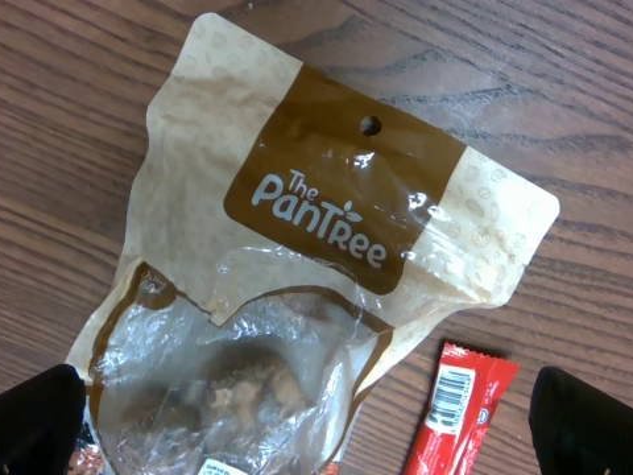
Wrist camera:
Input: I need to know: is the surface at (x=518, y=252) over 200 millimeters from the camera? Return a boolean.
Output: false
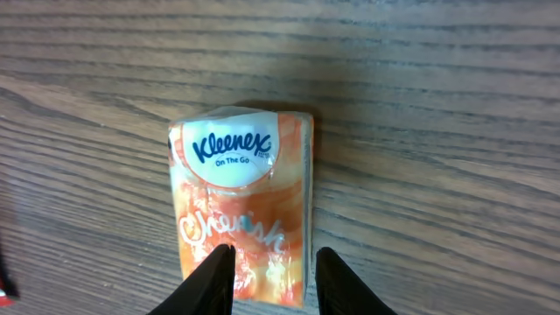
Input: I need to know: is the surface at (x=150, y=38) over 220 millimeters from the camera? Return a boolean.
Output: false
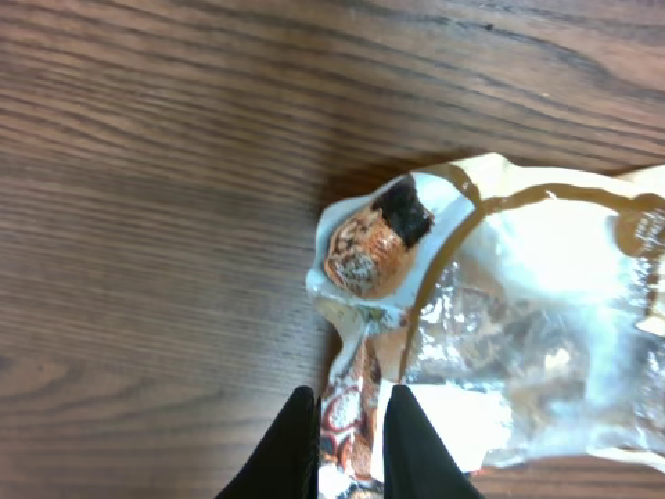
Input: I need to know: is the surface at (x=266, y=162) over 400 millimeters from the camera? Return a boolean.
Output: false
